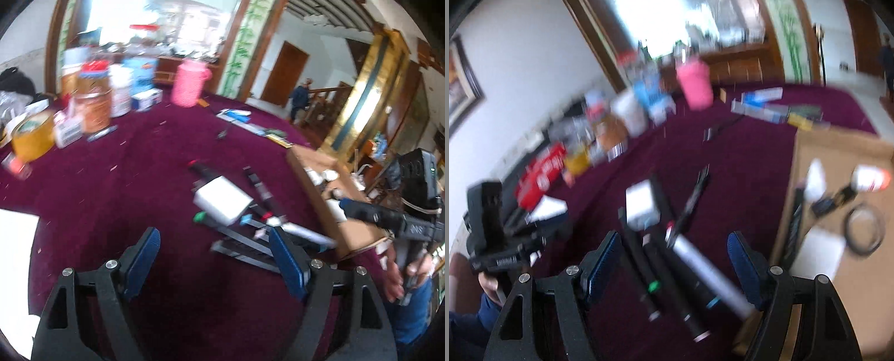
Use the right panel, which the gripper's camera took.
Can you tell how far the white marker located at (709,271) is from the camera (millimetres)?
169 mm.

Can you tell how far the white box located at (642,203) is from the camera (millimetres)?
255 mm.

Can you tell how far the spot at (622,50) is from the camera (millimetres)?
1263 mm.

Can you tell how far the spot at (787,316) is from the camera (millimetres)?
39 mm.

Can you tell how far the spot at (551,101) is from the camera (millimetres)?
1277 mm.

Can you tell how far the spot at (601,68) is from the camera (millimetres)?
1430 mm.

